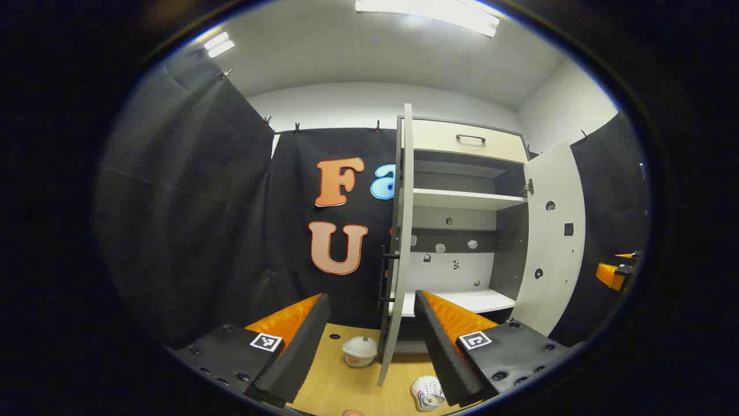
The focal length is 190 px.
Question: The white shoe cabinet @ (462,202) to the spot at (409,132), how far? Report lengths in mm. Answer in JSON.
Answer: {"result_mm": 479}

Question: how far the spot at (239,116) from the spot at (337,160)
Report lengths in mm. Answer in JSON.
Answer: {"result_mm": 712}

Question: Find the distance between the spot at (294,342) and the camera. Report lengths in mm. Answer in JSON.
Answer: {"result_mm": 71}

